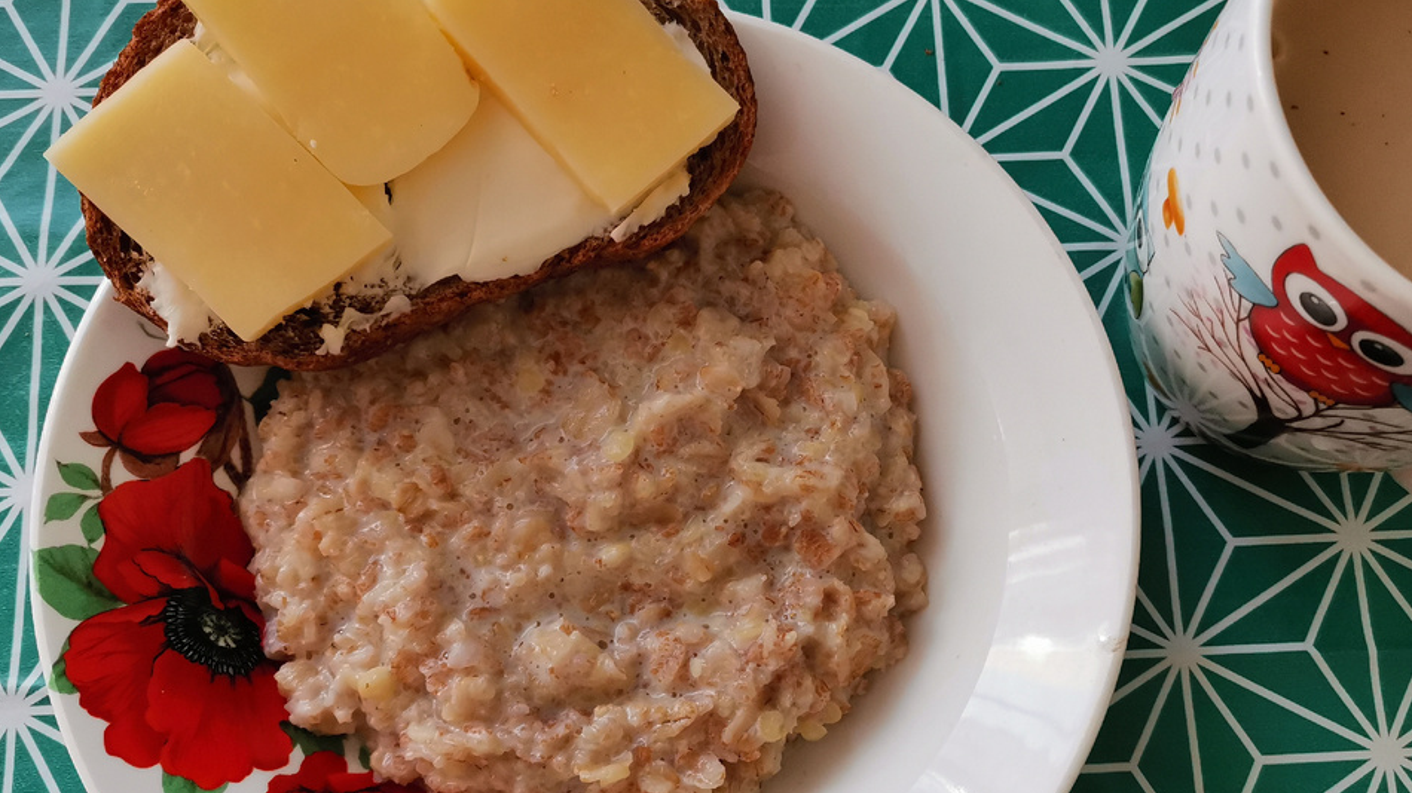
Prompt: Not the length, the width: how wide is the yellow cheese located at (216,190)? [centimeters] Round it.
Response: 3

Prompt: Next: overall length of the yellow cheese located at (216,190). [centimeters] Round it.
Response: 5

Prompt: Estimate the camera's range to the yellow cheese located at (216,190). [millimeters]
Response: 287

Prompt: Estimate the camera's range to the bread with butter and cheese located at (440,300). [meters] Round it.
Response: 0.30

